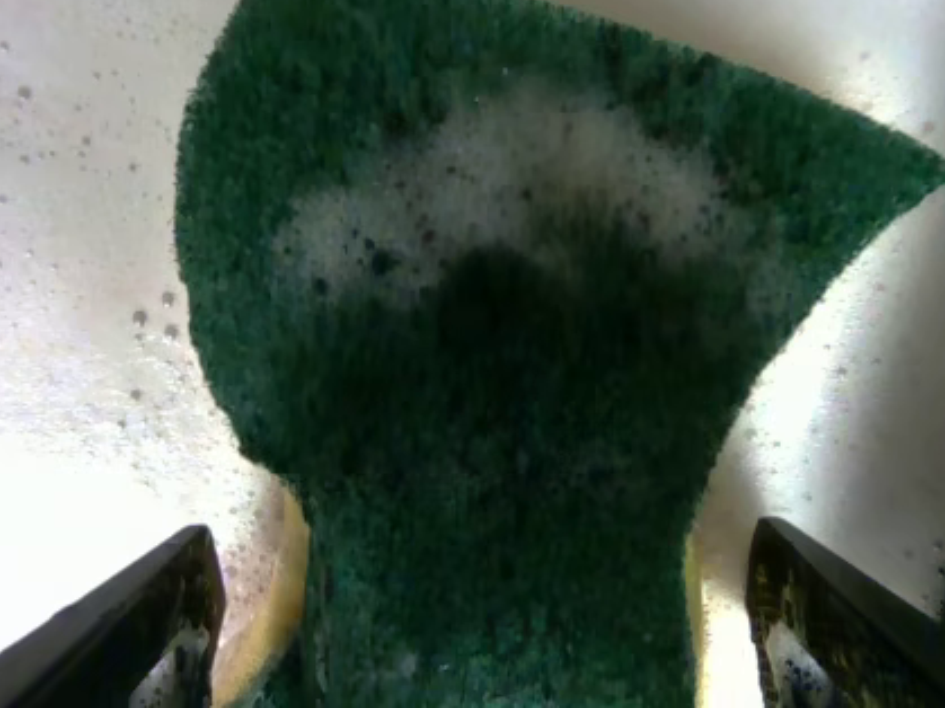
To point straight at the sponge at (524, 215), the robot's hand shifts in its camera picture up.
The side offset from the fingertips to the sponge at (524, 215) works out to 0.5 cm to the right.
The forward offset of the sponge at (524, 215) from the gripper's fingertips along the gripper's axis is 0.5 cm.
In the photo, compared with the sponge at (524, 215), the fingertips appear lower.
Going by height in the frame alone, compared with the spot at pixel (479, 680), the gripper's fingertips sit higher.
